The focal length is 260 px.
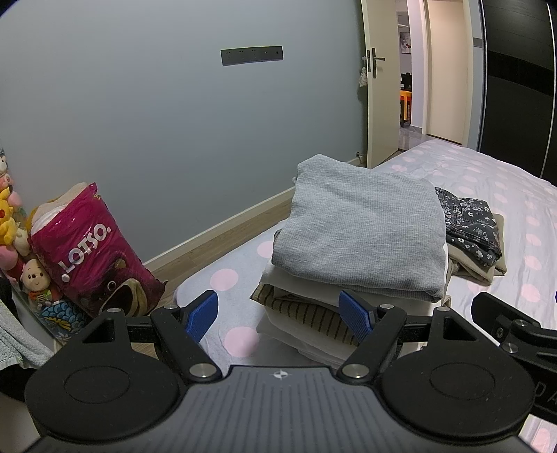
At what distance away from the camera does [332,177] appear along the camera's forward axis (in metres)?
0.322

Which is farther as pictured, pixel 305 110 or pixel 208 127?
pixel 305 110

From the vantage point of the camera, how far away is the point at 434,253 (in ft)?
0.724

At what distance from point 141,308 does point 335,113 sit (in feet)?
5.808

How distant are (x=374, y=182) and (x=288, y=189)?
1.521m

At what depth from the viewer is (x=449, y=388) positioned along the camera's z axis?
0.041 metres

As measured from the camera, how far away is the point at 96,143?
898 mm

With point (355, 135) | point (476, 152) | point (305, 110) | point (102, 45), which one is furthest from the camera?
point (355, 135)

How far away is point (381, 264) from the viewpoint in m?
0.227

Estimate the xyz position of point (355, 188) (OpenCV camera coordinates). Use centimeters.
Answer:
(9.2, -5.4, 30.4)

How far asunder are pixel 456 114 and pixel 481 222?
293.9 centimetres

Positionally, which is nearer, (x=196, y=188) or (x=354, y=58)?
(x=196, y=188)

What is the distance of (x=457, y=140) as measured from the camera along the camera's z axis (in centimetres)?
258.7

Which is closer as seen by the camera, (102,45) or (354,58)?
(102,45)

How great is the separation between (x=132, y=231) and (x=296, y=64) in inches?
53.84

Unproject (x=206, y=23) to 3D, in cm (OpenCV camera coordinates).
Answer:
(-36.5, -103.7, 93.6)

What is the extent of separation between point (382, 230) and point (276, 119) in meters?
1.409

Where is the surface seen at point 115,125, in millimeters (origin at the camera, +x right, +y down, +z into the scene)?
(-739, -483, 925)

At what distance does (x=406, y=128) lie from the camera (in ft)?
9.990

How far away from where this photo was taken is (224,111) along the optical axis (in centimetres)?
125.0

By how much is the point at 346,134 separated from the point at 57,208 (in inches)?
76.94

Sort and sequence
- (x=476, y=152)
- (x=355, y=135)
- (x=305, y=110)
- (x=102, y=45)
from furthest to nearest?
(x=355, y=135) > (x=305, y=110) > (x=476, y=152) > (x=102, y=45)

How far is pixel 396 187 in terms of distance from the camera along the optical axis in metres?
0.291
